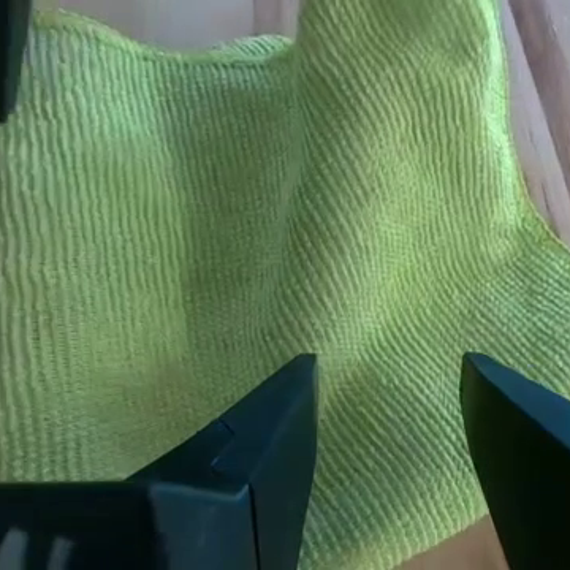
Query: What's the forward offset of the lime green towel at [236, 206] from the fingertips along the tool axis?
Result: Around 3.7 centimetres to go.
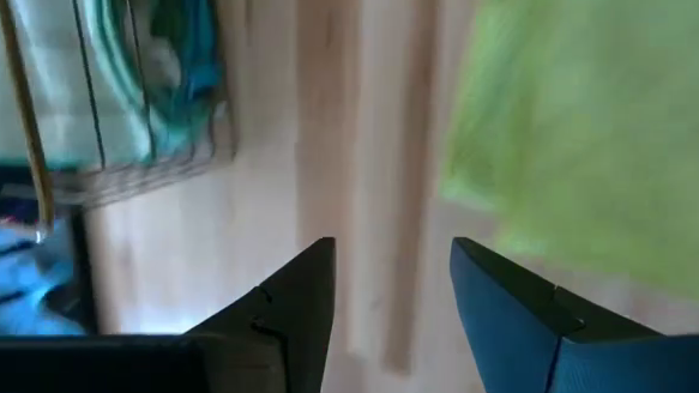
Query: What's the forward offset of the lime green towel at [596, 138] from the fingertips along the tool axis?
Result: Around 5.1 centimetres to go.
